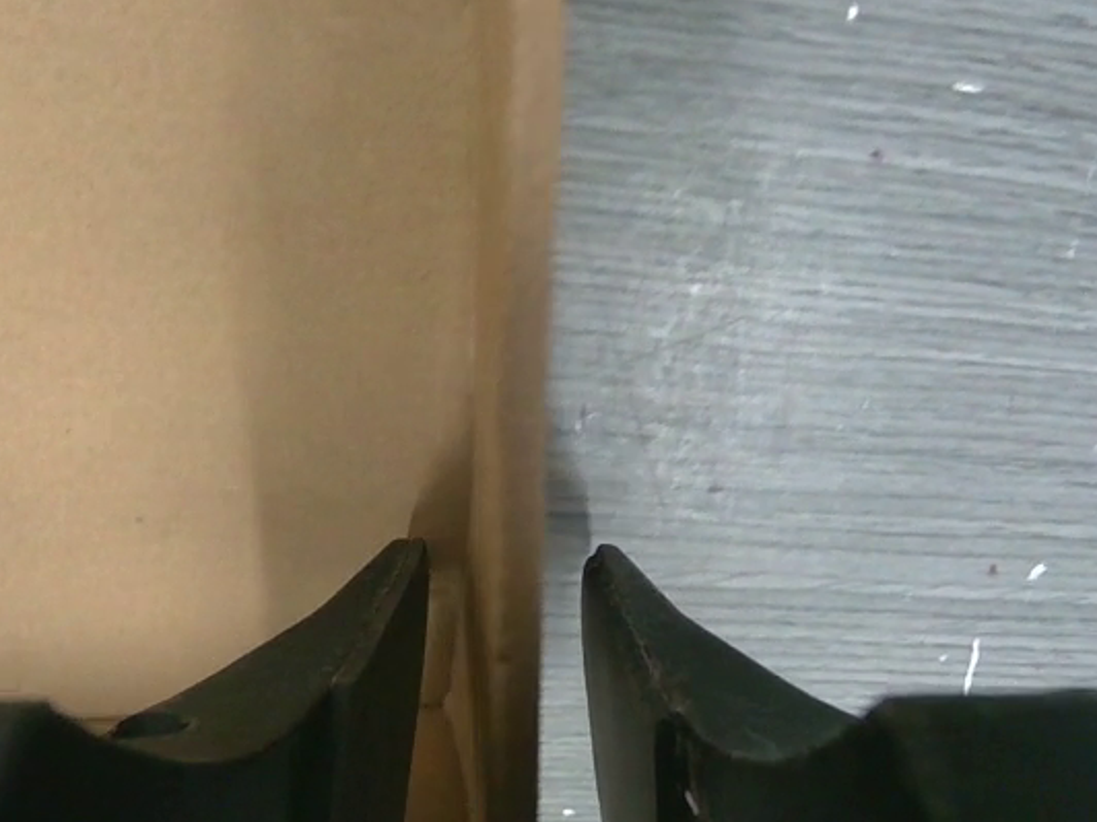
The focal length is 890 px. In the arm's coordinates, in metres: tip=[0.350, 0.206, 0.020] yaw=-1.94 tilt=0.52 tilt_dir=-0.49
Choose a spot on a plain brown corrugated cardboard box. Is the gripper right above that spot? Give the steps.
Plain brown corrugated cardboard box: at (106, 207)
Spot straight below the gripper: (499, 564)
Gap right in the image ≈ -0.056 m
Gap up in the image ≈ 0.059 m
Image right, in the arm's axes = (cos(yaw), sin(yaw)) = (cos(-1.94), sin(-1.94)) = (-0.361, -0.933)
Image up, in the arm's axes = (-sin(yaw), cos(yaw)) = (0.933, -0.361)
Move = gap right * image right + gap up * image up = -0.056 * (-0.361, -0.933) + 0.059 * (0.933, -0.361) = (0.075, 0.031) m
Target = tip + move = (0.350, 0.206) + (0.075, 0.031) = (0.425, 0.237) m
Distance to move = sqrt(0.075^2 + 0.031^2) = 0.081 m
Lined up (within 0.02 m)? 0.081 >= 0.02, so no
